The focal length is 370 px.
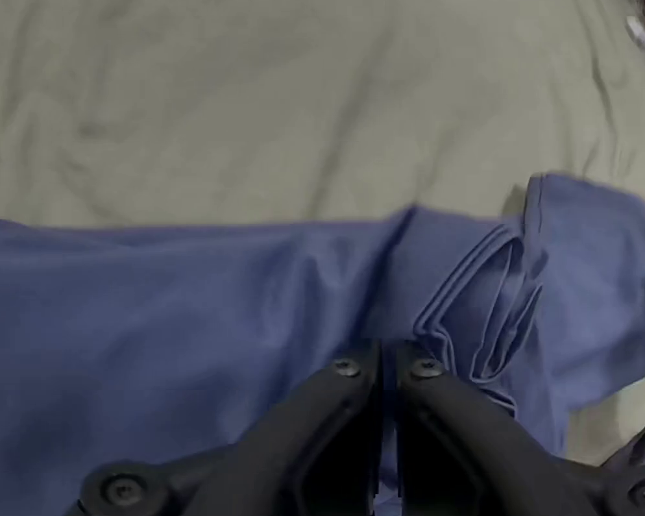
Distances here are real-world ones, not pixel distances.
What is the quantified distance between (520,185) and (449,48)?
0.106 metres

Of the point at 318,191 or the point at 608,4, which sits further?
the point at 608,4

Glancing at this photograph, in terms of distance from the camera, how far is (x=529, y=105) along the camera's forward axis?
225mm

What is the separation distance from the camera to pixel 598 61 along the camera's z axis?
29.8 cm

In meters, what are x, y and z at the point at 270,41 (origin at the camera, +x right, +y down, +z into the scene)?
(-0.031, -0.109, 0.167)

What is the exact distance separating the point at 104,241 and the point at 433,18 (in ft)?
0.797

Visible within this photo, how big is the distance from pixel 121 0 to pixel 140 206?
0.114 meters

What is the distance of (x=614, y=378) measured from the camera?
164mm

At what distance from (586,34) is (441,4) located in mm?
259

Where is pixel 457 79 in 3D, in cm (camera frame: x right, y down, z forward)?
(8.5, -11.3, 20.4)

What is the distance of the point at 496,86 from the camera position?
21.7 centimetres

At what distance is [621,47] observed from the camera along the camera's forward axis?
346 millimetres

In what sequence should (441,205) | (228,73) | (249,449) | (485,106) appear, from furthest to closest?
1. (485,106)
2. (441,205)
3. (228,73)
4. (249,449)

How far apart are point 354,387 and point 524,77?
27.0 centimetres

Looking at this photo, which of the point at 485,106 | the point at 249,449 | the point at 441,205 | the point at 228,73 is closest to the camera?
the point at 249,449

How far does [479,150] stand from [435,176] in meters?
0.042

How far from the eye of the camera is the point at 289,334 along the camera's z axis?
13.4 centimetres

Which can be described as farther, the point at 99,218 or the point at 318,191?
the point at 318,191

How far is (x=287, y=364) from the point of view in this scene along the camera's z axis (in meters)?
0.133

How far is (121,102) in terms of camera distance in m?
0.139

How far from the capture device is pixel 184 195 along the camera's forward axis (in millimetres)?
143

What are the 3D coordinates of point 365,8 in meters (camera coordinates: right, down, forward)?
(0.022, -0.155, 0.193)

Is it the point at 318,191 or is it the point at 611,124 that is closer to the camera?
the point at 318,191
